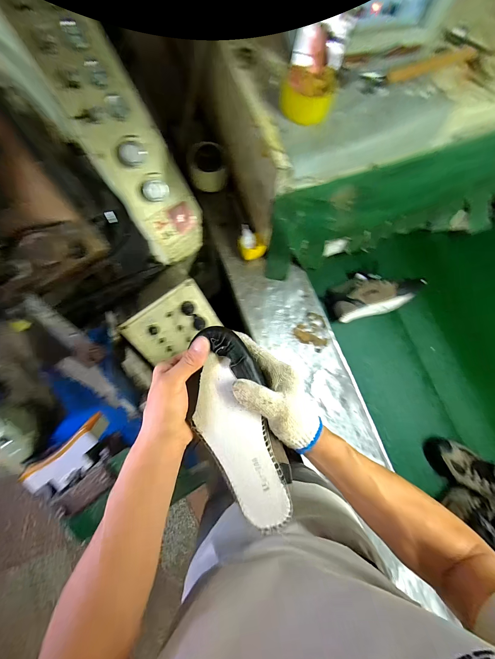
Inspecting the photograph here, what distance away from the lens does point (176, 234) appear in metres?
0.86

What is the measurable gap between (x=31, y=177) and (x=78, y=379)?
17.04 inches

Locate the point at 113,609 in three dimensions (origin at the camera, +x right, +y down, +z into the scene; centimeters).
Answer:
(-13.2, 27.5, 26.1)

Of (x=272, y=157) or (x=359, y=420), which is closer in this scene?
(x=272, y=157)

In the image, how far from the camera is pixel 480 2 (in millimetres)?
649

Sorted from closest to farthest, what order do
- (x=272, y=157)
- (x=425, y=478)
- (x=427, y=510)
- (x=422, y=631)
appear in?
(x=422, y=631) < (x=427, y=510) < (x=272, y=157) < (x=425, y=478)

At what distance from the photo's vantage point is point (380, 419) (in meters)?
0.83

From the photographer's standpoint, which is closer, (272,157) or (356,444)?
(272,157)

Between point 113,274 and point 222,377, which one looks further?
point 113,274

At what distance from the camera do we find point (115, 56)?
65.8cm

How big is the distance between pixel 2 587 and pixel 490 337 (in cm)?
247.9

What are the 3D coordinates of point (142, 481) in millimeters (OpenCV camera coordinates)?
(-114, 165, 288)

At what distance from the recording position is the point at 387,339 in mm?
865

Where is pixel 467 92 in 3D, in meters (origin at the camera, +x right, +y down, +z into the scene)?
(0.450, -0.485, 0.543)

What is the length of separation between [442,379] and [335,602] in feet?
2.59

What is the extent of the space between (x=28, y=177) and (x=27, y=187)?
11mm

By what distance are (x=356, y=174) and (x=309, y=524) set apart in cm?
68.9

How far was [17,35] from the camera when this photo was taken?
56.1 centimetres

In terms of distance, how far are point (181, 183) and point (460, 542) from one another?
965 millimetres

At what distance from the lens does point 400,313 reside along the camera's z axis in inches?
34.02

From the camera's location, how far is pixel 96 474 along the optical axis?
0.39 m

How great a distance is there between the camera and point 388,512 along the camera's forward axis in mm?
324

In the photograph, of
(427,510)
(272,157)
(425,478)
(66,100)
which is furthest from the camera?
(425,478)
